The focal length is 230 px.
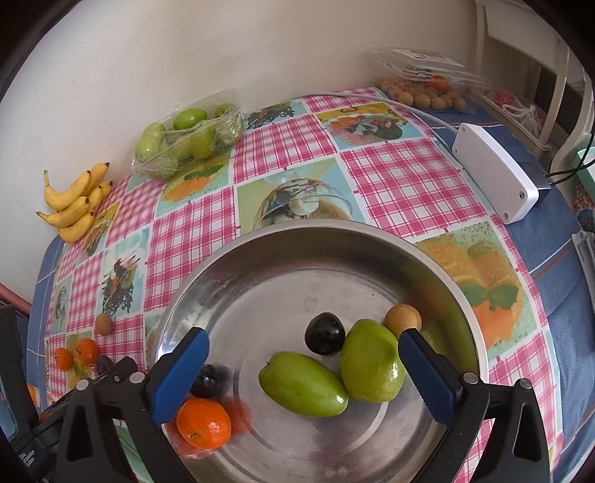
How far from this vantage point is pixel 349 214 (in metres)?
0.20

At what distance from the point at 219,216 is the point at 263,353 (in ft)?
0.49

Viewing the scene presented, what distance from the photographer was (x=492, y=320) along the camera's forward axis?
130 mm

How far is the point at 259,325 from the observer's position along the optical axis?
6.73 inches

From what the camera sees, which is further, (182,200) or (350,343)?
(182,200)

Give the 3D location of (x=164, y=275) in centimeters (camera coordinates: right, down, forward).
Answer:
(-14.8, 1.4, 21.5)

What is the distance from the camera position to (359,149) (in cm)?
23.3

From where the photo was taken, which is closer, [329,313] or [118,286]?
[329,313]

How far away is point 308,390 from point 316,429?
4.9cm

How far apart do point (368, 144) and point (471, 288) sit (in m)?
0.19

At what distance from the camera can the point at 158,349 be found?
0.14 m

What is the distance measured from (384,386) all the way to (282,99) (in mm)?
432

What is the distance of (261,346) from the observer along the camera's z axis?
164 mm

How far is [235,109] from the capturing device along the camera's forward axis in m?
0.26

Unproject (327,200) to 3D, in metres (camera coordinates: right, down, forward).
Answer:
(0.024, -0.058, 0.211)

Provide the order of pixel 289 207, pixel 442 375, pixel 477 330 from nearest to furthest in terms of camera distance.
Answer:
pixel 442 375 → pixel 477 330 → pixel 289 207

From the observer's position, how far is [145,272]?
0.22m
